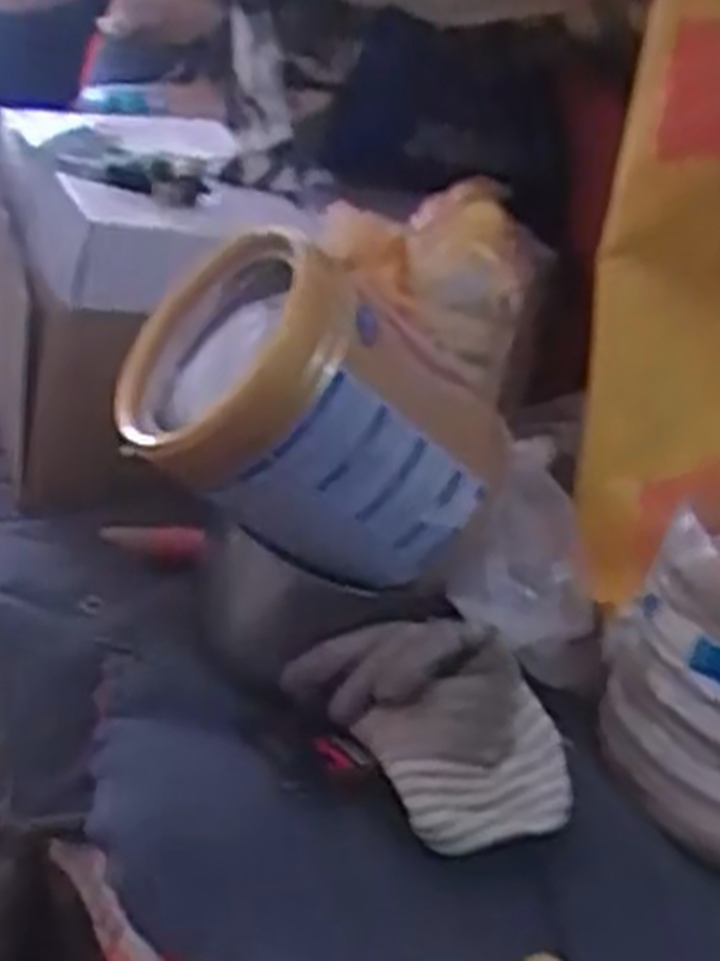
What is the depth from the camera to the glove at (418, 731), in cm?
65.1
